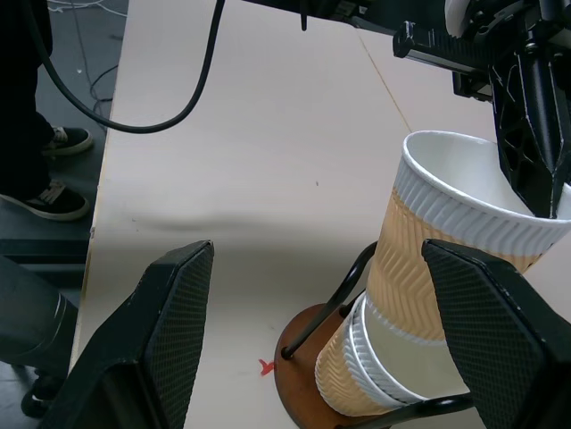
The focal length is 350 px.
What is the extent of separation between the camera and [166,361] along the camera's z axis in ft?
0.211

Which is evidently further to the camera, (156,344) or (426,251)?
(426,251)

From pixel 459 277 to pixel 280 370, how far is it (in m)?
0.207

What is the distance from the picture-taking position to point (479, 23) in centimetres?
15.7

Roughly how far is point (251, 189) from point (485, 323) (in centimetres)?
30.5

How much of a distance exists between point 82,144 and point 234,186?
1155 millimetres

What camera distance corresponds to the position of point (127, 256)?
291mm

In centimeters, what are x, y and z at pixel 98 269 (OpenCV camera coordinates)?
(-14.6, 4.4, 27.9)

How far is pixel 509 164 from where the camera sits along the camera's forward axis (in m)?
0.141

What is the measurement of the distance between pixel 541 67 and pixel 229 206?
0.866ft

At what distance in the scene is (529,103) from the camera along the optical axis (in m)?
0.132

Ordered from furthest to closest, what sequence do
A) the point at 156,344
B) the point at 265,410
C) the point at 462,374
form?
1. the point at 265,410
2. the point at 462,374
3. the point at 156,344

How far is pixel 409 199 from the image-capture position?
132mm

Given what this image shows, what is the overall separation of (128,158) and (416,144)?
0.290 m

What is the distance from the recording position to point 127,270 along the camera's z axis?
0.930 ft

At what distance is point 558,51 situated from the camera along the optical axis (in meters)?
0.133

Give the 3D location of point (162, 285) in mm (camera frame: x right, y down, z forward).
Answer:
(-24, 14, 71)

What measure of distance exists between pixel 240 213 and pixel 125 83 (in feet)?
0.736

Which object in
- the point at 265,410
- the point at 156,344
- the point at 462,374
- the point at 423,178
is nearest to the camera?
the point at 156,344

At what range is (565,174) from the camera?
0.413 ft

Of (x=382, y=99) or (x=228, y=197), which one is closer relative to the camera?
(x=228, y=197)

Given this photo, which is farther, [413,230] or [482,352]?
[413,230]

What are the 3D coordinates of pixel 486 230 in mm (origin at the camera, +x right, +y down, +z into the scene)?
(68, 5, 115)
